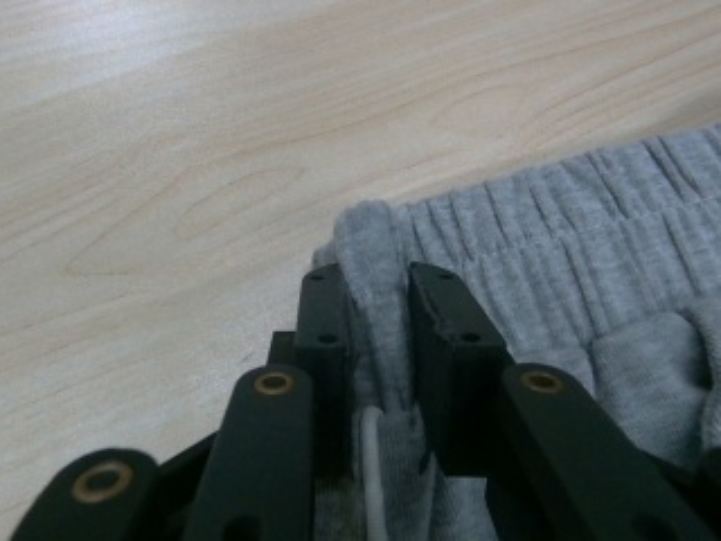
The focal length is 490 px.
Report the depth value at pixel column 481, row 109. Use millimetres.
143
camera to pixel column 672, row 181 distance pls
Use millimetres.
123
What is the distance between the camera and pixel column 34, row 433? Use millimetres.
103
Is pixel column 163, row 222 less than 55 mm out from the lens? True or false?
False.
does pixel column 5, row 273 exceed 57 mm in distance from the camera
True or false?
True.
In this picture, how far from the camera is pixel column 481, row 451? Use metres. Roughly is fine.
0.08
